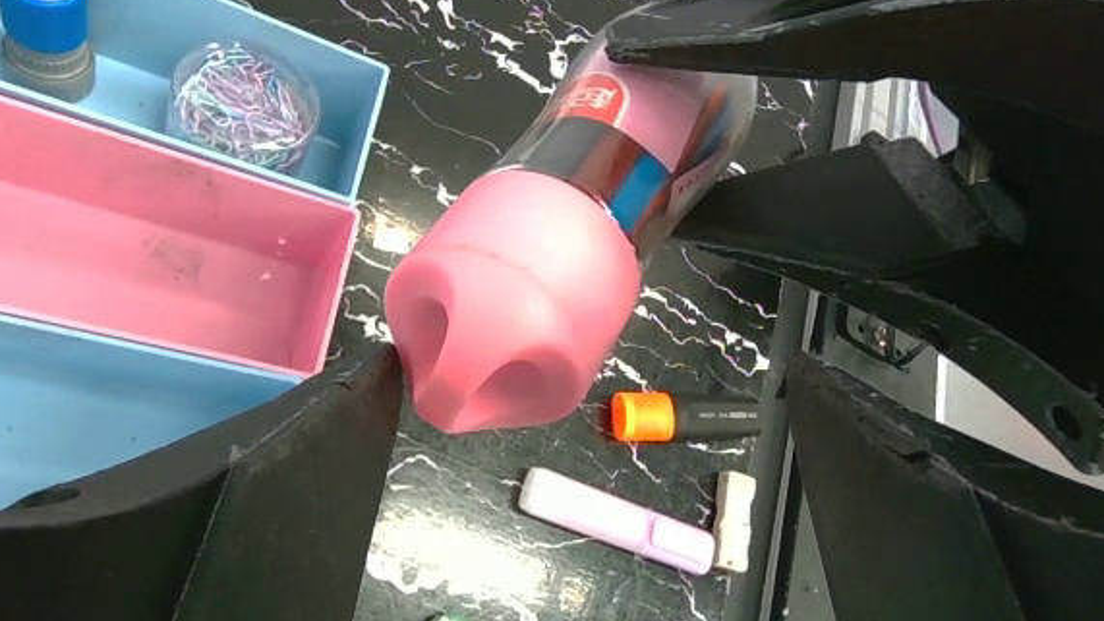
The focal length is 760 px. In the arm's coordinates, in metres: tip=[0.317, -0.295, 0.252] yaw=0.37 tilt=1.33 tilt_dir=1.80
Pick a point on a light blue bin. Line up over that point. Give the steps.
Light blue bin: pixel (149, 16)
Spot straight below the gripper: (334, 502)
Gap right in the picture: about -0.117 m
Gap up in the picture: about 0.186 m
Picture right, in the arm's axes = (cos(yaw), sin(yaw)) = (cos(0.37), sin(0.37)) = (0.932, 0.362)
Picture up, in the arm's axes = (-sin(yaw), cos(yaw)) = (-0.362, 0.932)
Move = gap right * picture right + gap up * picture up = -0.117 * (0.932, 0.362) + 0.186 * (-0.362, 0.932) = (-0.176, 0.131) m
New position = tip + move = (0.317, -0.295) + (-0.176, 0.131) = (0.141, -0.164) m
Length of the move = sqrt((-0.176)^2 + 0.131^2) = 0.219 m
Already lined up (within 0.02 m)? 0.219 >= 0.02, so no
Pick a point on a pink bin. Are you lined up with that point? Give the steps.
Pink bin: pixel (120, 236)
Spot straight below the gripper: (334, 502)
Gap right in the picture: about -0.107 m
Gap up in the picture: about 0.102 m
Picture right, in the arm's axes = (cos(yaw), sin(yaw)) = (cos(0.37), sin(0.37)) = (0.932, 0.362)
Picture up, in the arm's axes = (-sin(yaw), cos(yaw)) = (-0.362, 0.932)
Move = gap right * picture right + gap up * picture up = -0.107 * (0.932, 0.362) + 0.102 * (-0.362, 0.932) = (-0.137, 0.056) m
New position = tip + move = (0.317, -0.295) + (-0.137, 0.056) = (0.180, -0.239) m
Length of the move = sqrt((-0.137)^2 + 0.056^2) = 0.148 m
Lined up (within 0.02 m)? 0.148 >= 0.02, so no
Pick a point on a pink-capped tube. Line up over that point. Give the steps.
Pink-capped tube: pixel (553, 498)
Spot straight below the gripper: (334, 502)
Gap right in the picture: about 0.104 m
Gap up in the picture: about 0.009 m
Picture right, in the arm's axes = (cos(yaw), sin(yaw)) = (cos(0.37), sin(0.37)) = (0.932, 0.362)
Picture up, in the arm's axes = (-sin(yaw), cos(yaw)) = (-0.362, 0.932)
Move = gap right * picture right + gap up * picture up = 0.104 * (0.932, 0.362) + 0.009 * (-0.362, 0.932) = (0.094, 0.046) m
New position = tip + move = (0.317, -0.295) + (0.094, 0.046) = (0.411, -0.249) m
Length of the move = sqrt(0.094^2 + 0.046^2) = 0.105 m
Already lined up (within 0.02 m)? 0.105 >= 0.02, so no
